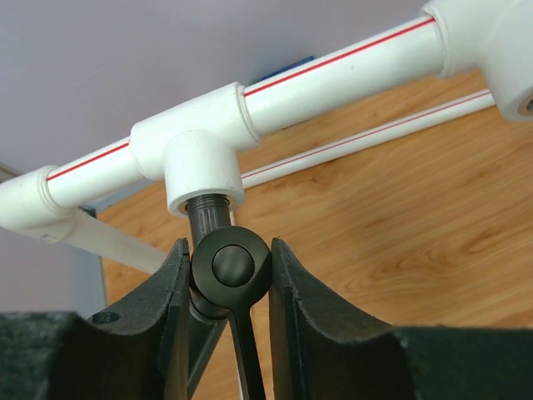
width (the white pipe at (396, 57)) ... 24 millimeters
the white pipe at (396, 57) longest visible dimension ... 86 millimeters
